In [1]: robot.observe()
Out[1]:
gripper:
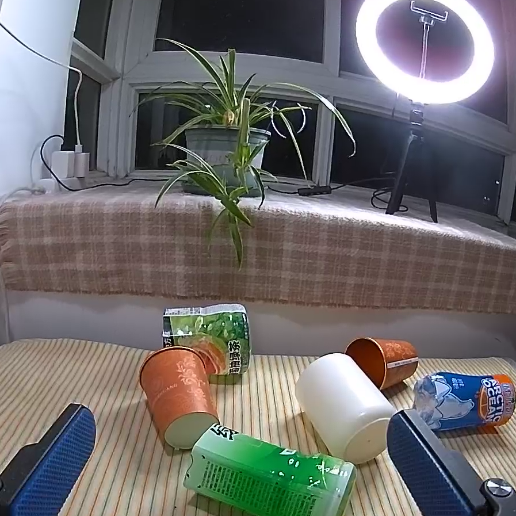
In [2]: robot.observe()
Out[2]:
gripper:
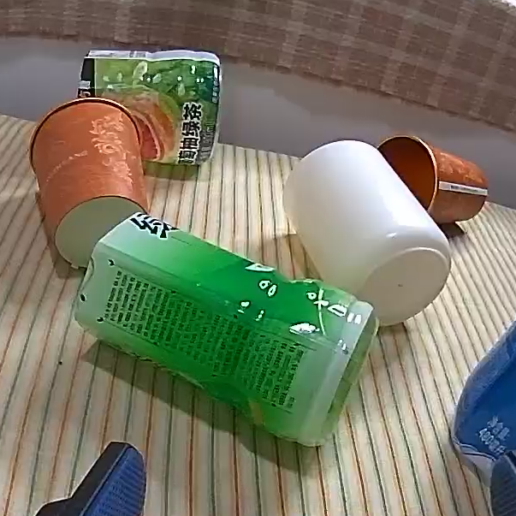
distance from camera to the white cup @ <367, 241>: 258 mm
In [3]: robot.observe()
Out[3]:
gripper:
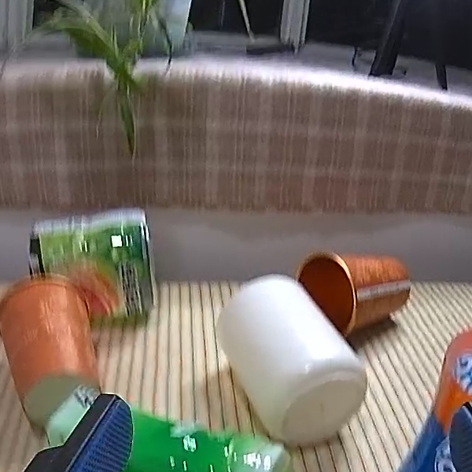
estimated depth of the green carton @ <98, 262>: 339 mm
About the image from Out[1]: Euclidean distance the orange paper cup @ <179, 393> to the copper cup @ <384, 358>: 224 mm
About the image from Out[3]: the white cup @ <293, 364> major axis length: 112 mm
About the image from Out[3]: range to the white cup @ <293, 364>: 268 mm
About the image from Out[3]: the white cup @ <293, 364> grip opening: 69 mm
